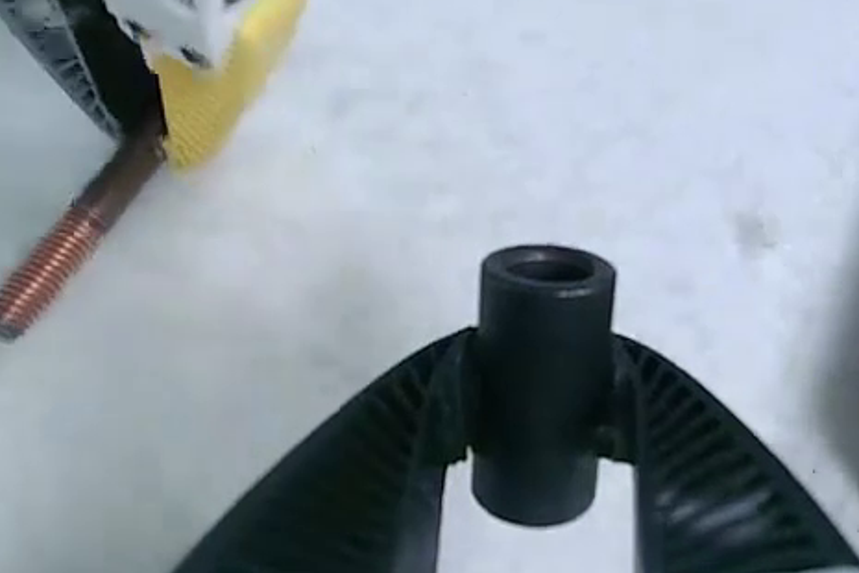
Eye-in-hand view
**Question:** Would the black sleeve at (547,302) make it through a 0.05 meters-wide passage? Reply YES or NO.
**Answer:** YES

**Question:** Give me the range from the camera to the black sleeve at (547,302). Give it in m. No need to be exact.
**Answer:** Approx. 0.11 meters

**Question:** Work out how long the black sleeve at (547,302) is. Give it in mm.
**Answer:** Approx. 41 millimeters

